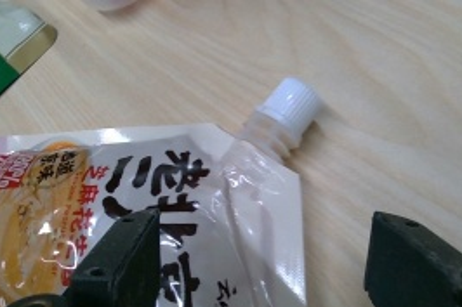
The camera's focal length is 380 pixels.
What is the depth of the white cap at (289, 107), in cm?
12.9
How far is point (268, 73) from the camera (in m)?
0.154
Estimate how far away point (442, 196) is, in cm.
11.8
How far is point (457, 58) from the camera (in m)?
0.134
